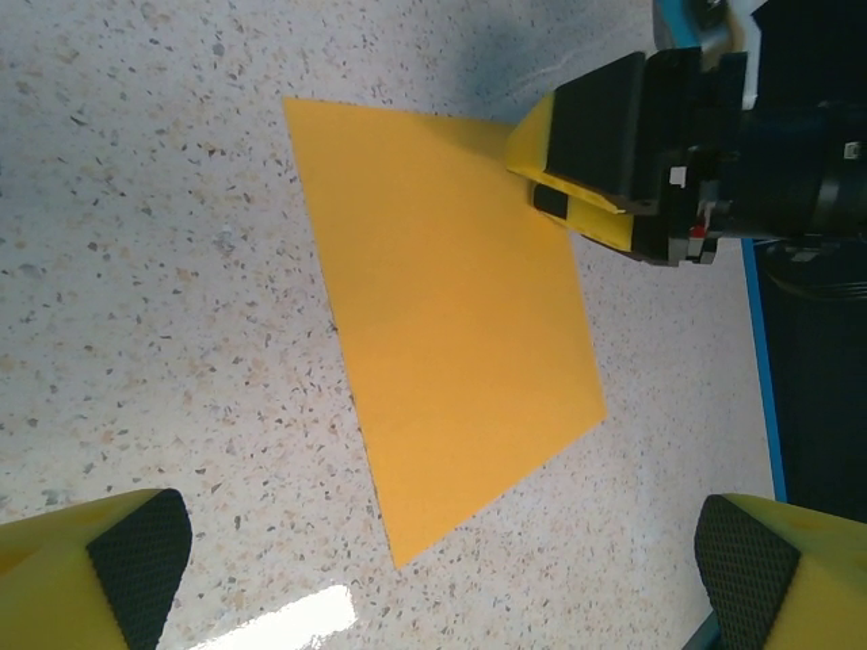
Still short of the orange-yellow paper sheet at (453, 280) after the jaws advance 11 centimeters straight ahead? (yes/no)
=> Yes
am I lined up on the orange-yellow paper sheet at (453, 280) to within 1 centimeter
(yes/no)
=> No
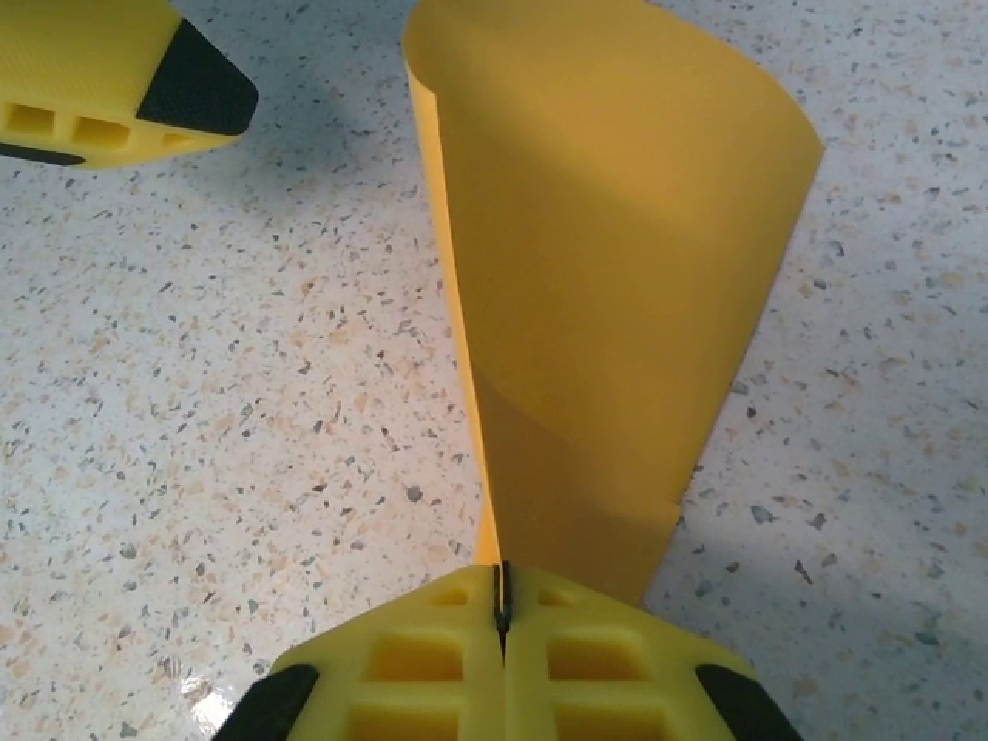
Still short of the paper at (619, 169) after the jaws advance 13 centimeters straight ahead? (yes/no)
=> No
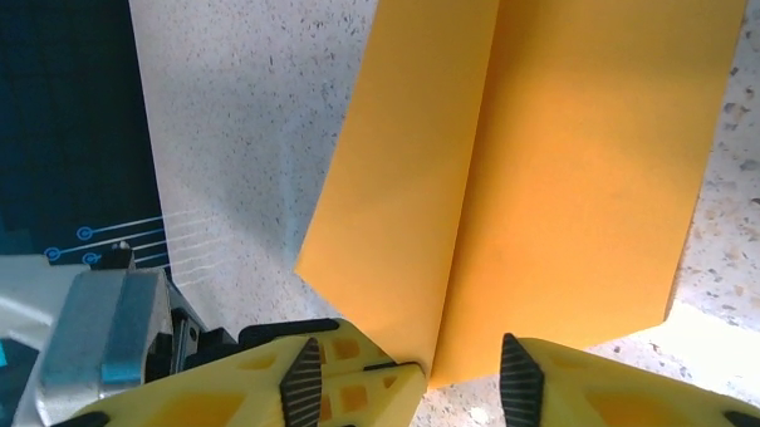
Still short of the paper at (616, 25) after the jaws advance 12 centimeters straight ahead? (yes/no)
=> No
